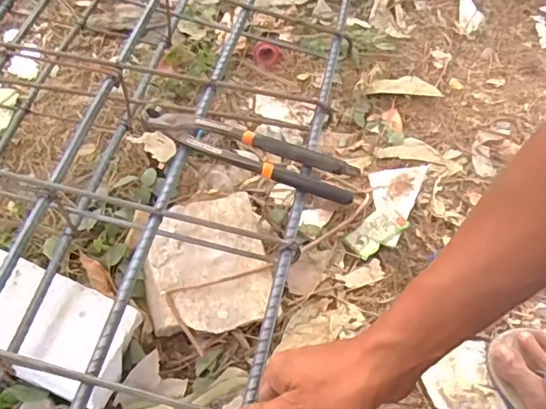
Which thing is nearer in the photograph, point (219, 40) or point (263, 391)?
point (263, 391)

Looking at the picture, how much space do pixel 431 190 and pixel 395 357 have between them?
0.41 meters

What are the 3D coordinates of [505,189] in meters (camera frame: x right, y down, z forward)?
(0.140, -0.009, 0.315)

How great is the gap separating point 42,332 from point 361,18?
69.8cm

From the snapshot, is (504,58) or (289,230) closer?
(289,230)

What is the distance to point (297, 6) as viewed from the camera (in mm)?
892

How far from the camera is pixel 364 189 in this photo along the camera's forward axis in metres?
0.71

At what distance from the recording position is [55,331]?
52.3 cm

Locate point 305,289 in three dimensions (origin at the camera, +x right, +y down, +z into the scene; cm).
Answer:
(4.0, 10.3, 63.7)

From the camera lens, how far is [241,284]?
596 mm

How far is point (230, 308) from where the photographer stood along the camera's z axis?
58.7 centimetres

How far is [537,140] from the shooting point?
0.30 meters

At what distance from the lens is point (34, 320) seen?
521 millimetres

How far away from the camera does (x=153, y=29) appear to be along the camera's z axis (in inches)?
33.15

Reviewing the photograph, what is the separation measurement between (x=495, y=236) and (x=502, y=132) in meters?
0.51

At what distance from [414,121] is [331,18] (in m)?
0.25

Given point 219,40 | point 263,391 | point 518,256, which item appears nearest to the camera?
point 518,256

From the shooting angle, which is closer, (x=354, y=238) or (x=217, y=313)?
(x=217, y=313)

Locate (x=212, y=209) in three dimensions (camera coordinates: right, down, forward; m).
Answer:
(-0.074, 0.006, 0.639)

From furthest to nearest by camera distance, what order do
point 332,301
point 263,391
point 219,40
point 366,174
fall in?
1. point 219,40
2. point 366,174
3. point 332,301
4. point 263,391

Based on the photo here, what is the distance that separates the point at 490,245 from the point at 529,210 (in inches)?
1.18

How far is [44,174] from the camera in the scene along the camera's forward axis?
69.7 cm

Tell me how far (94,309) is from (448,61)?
652mm
